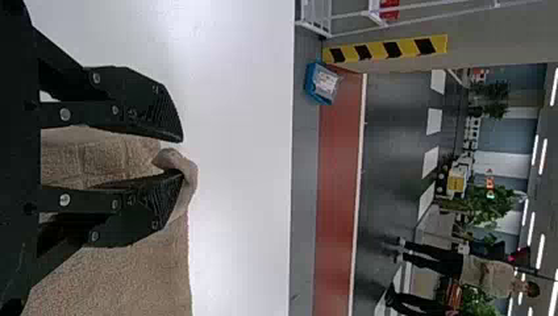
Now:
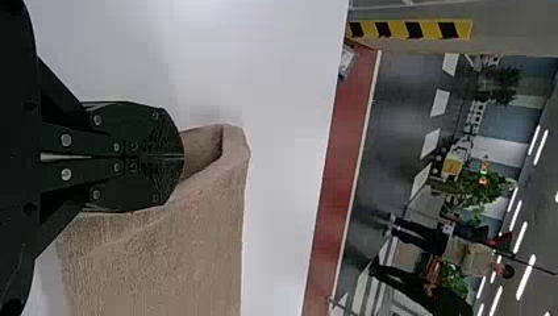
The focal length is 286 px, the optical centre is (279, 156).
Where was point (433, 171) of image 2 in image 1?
[438, 190]
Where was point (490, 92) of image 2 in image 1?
[482, 107]
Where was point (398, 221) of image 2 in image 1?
[408, 245]
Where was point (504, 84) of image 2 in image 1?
[495, 99]
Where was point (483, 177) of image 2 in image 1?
[490, 191]
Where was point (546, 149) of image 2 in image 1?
[549, 157]
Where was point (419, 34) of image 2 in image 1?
[397, 53]
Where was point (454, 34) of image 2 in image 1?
[431, 49]
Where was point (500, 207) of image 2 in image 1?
[513, 221]
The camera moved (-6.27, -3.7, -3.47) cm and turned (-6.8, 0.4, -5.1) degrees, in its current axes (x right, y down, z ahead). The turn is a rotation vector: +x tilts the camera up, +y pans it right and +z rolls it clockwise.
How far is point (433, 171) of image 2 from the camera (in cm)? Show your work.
Match in image 1: (438, 190)
Lens distortion: small
Corrected for the turn = (438, 190) rotated by (6.8, -0.4, 5.1) degrees = (432, 170)
Disparity in x = 432 − 433 = -1 px, too small to triangulate
Depth by eye ≈ 804.2 cm
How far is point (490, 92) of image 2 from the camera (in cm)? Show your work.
Match in image 1: (482, 107)
Lens distortion: small
Corrected for the turn = (482, 107) rotated by (6.8, -0.4, 5.1) degrees = (489, 90)
Disparity in y = 90 − 92 = -2 px, too small to triangulate
Depth by eye ≈ 1228.3 cm
